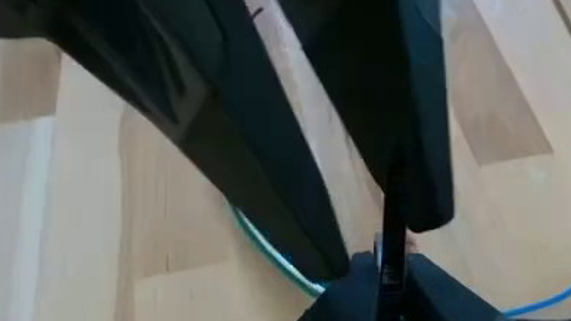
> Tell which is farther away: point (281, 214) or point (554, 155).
point (554, 155)
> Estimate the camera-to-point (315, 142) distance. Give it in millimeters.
261 mm
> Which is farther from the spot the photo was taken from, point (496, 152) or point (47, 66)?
point (47, 66)
